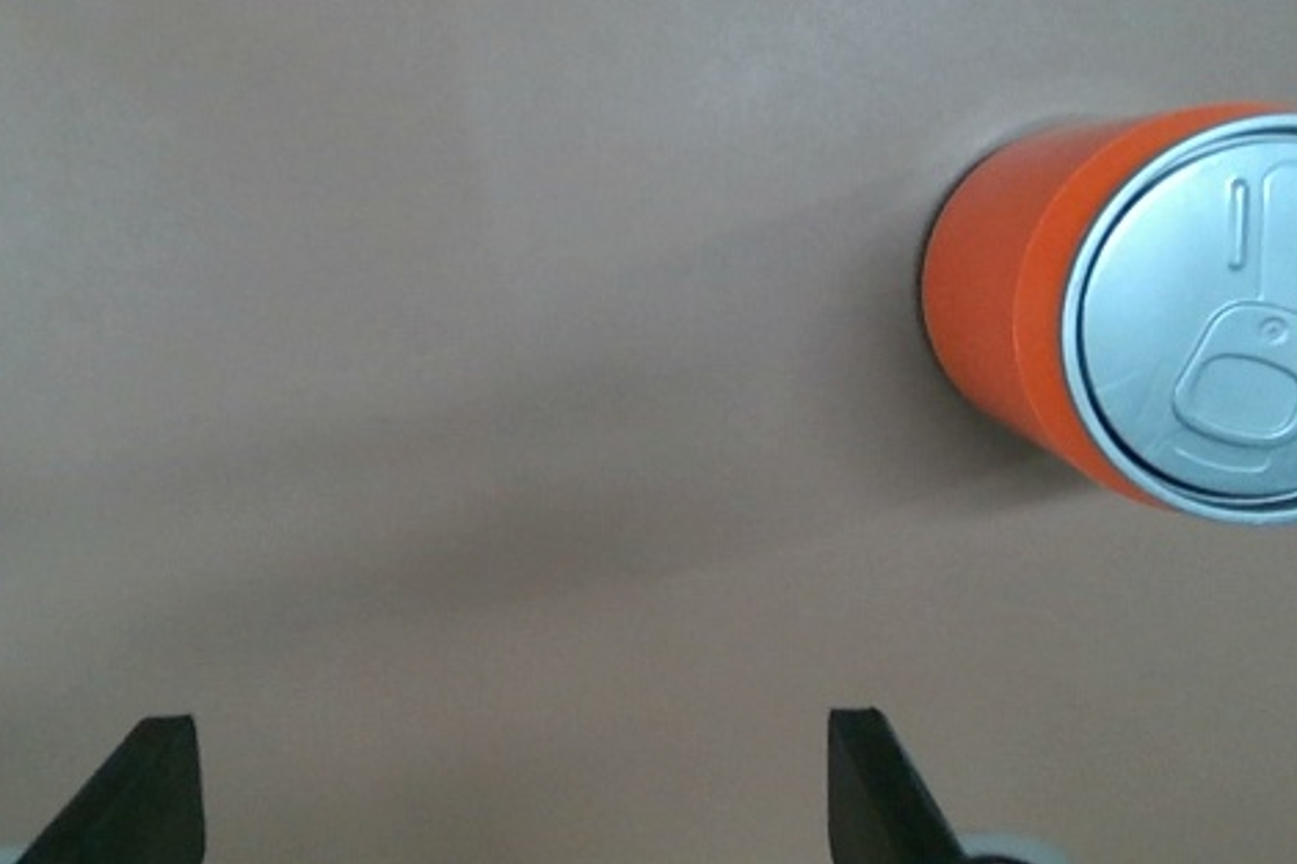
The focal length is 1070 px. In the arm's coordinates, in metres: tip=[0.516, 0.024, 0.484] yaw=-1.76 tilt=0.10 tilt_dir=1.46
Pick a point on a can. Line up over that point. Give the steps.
Can: pixel (1201, 299)
Going straight down, the gripper lands at: (640, 337)
Offset right in the picture ≈ 0.231 m
Offset up in the picture ≈ 0.041 m
Picture right, in the arm's axes = (cos(yaw), sin(yaw)) = (cos(-1.76), sin(-1.76)) = (-0.188, -0.982)
Picture up, in the arm's axes = (-sin(yaw), cos(yaw)) = (0.982, -0.188)
Move = offset right × picture right + offset up × picture up = 0.231 × (-0.188, -0.982) + 0.041 × (0.982, -0.188) = (-0.003, -0.235) m
New position = tip + move = (0.516, 0.024) + (-0.003, -0.235) = (0.513, -0.211) m
Length of the move = √((-0.003)² + (-0.235)²) = 0.235 m
Lined up before moving (within 0.02 m)? 0.235 ≥ 0.02, so no
